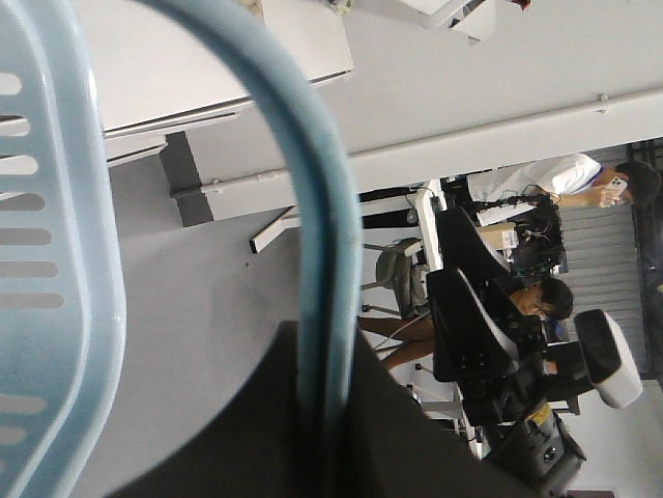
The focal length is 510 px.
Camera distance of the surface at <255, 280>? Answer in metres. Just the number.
2.069
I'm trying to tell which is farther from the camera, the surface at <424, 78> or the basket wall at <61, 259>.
surface at <424, 78>
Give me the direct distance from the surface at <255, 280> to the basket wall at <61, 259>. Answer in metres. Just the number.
1.834
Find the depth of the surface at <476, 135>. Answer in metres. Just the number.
1.305
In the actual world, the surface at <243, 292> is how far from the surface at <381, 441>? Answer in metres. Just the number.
1.938
